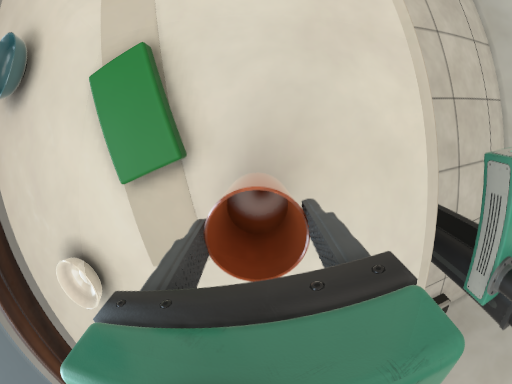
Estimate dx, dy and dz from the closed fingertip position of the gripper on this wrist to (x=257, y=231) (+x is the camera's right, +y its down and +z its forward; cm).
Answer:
(0.2, 1.8, 6.2)

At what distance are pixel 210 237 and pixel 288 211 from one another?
3.70 inches

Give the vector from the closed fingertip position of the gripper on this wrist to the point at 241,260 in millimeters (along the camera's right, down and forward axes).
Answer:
(-13, 36, 11)

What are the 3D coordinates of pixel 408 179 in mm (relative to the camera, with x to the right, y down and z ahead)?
(230, -19, 286)

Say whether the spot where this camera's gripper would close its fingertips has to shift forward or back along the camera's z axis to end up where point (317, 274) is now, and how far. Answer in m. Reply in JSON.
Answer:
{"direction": "back", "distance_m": 0.116}

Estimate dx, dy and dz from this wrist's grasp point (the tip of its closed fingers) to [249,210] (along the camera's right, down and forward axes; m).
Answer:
(-0.007, -0.006, 0.056)

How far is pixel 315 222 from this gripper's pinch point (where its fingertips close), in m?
0.063

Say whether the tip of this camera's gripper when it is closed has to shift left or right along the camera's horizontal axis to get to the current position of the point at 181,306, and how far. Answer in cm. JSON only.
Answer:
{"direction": "left", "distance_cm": 2.4}

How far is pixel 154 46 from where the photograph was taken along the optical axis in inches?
9.58

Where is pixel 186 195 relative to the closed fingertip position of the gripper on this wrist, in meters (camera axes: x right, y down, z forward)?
(-0.094, -0.021, 0.111)

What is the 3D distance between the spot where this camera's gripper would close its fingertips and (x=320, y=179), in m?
0.141

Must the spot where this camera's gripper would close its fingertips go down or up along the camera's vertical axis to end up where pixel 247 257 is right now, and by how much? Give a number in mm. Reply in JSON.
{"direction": "down", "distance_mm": 35}

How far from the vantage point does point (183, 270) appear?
0.385ft

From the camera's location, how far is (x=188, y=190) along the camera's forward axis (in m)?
0.293

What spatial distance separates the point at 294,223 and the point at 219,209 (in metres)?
0.070

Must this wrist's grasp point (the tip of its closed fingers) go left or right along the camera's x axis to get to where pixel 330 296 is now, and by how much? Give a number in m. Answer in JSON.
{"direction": "right", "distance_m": 0.021}

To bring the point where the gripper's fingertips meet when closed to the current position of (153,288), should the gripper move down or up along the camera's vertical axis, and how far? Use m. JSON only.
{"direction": "down", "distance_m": 0.020}

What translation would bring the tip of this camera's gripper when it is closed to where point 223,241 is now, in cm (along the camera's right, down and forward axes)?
(-2.9, 1.9, 1.5)

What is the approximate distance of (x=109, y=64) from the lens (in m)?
0.224

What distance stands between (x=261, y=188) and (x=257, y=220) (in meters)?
0.095
